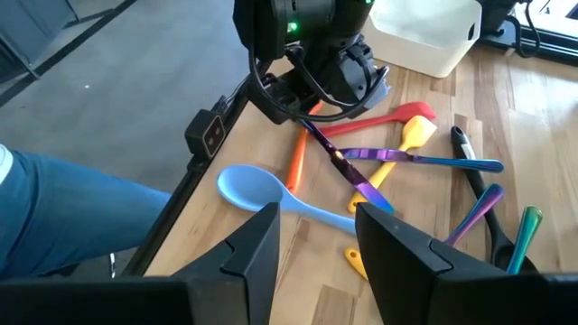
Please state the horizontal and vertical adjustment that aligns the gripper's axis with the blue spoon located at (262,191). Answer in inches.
left 2.0 in and down 4.1 in
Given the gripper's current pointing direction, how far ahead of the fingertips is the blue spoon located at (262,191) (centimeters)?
22.5 cm
